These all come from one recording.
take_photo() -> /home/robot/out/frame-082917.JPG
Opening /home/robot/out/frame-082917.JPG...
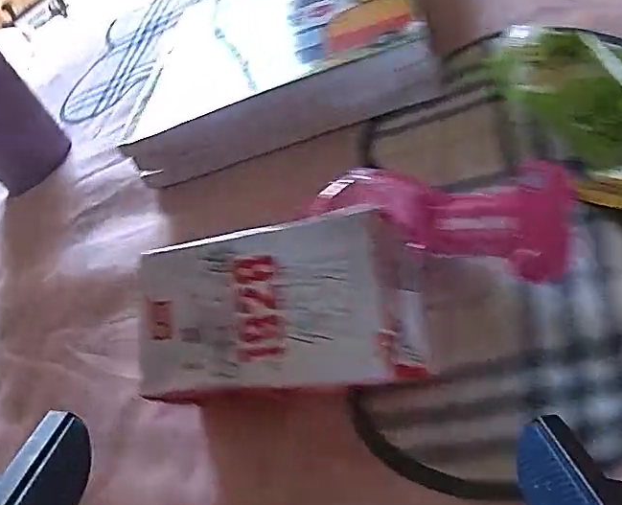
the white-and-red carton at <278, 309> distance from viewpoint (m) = 0.165
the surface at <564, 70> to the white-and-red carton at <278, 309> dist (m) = 0.128
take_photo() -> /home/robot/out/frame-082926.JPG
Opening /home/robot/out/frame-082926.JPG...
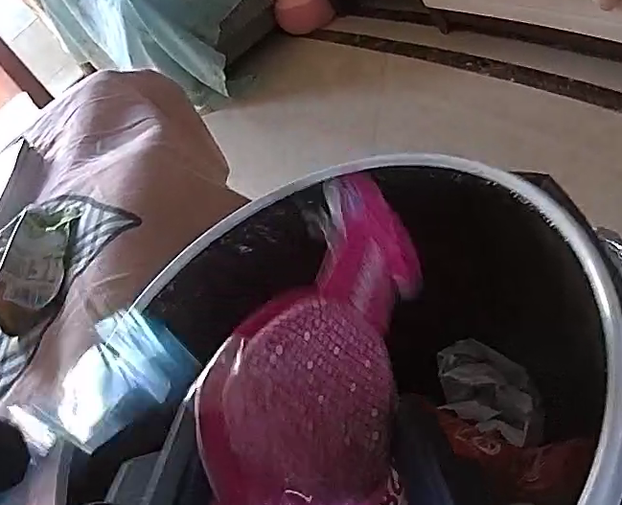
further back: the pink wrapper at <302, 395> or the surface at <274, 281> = surface at <274, 281>
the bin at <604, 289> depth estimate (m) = 0.141
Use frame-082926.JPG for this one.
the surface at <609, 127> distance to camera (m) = 0.867
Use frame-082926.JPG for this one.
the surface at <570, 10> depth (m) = 0.905
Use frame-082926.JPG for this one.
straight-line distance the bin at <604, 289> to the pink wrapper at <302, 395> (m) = 0.087
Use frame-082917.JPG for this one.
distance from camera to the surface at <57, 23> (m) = 2.951
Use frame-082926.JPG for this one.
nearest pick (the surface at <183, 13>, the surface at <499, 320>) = surface at <499, 320>
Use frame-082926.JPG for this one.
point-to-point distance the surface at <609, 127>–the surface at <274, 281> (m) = 0.821
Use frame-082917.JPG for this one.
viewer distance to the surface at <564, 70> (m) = 0.187
